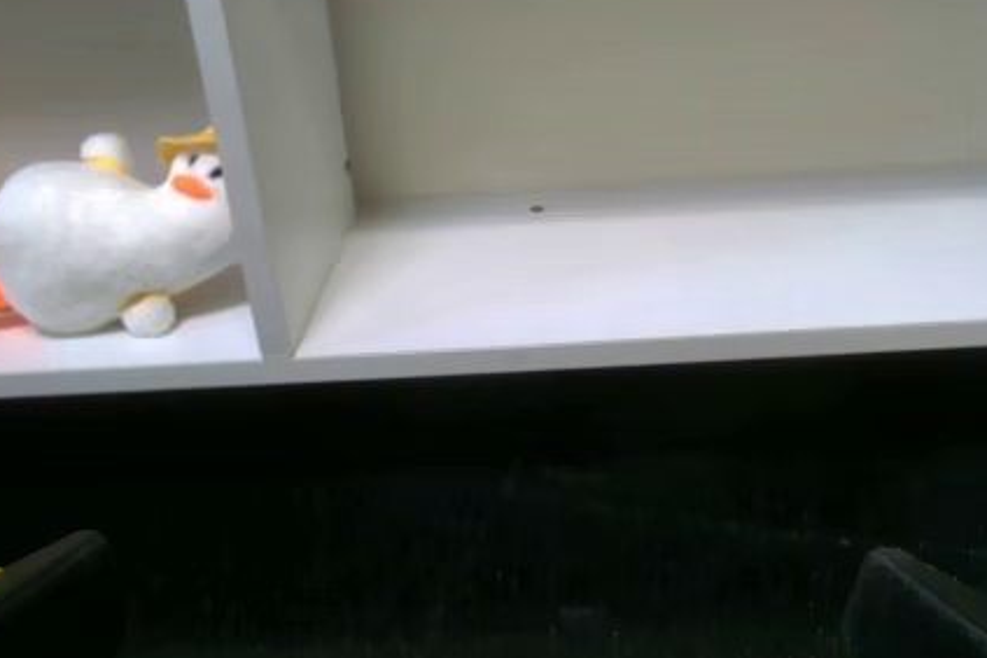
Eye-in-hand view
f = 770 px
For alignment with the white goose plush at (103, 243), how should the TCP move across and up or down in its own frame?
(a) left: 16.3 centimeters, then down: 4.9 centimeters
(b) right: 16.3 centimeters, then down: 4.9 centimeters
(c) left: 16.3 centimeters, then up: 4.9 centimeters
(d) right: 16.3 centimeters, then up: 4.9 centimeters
(a)

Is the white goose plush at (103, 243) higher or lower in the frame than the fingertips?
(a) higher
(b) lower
(a)

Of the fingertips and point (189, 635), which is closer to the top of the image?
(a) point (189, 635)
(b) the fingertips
(b)

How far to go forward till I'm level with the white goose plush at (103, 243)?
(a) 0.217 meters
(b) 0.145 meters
(a)

